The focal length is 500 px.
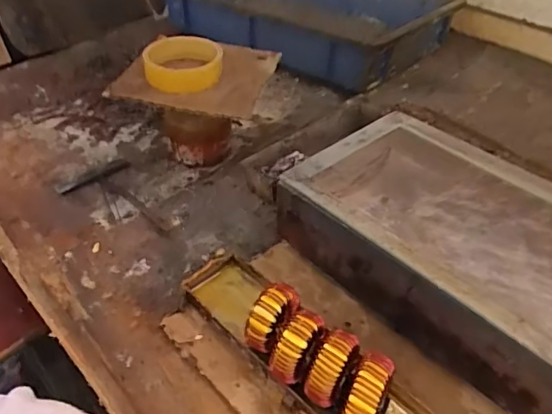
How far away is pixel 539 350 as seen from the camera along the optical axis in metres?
0.315

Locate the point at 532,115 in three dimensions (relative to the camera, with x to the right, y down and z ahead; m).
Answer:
(0.338, -0.122, 0.690)

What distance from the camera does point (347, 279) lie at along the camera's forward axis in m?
0.432

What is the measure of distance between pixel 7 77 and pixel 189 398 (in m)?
0.639

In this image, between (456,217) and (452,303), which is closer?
(452,303)

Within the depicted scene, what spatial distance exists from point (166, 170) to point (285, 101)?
0.222 m

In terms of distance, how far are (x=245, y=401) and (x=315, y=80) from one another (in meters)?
0.506

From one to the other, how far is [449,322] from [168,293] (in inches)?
9.23

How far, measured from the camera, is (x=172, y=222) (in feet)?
1.686

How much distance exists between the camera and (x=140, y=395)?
0.379 metres

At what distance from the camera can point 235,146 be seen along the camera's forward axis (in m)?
0.663

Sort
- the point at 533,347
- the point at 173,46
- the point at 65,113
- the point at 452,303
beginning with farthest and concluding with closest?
the point at 65,113, the point at 173,46, the point at 452,303, the point at 533,347

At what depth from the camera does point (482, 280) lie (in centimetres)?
35.9

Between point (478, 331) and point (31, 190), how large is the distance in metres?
0.506

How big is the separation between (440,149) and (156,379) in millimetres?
320

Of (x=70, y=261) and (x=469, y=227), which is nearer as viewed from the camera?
(x=469, y=227)

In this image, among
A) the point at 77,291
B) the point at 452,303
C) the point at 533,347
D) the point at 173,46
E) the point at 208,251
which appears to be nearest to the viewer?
the point at 533,347

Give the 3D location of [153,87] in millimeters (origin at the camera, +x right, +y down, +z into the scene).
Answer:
(-134, -132, 546)

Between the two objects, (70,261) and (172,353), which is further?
(70,261)

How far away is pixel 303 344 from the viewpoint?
13.68 inches

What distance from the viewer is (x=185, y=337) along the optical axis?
1.339ft

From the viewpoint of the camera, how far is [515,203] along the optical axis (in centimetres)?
42.3

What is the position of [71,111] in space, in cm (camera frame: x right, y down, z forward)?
(-29.8, -13.9, 71.6)
